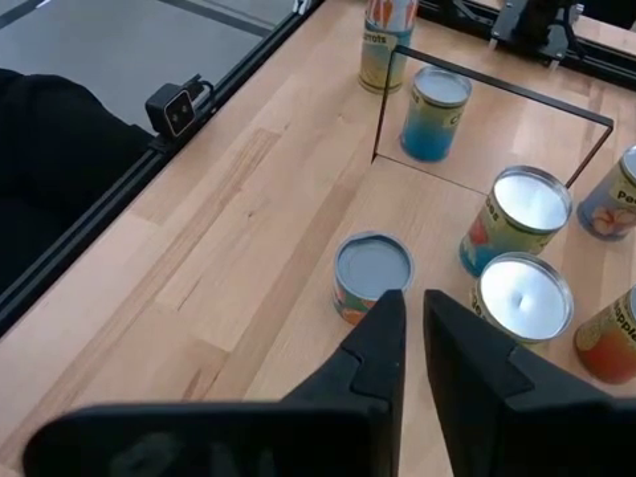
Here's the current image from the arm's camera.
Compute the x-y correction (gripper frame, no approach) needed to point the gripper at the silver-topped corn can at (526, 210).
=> 11.3cm right, 4.6cm down
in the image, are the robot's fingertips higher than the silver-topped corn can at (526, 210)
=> no
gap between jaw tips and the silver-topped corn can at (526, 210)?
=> 26.9cm
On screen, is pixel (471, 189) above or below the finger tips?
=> above
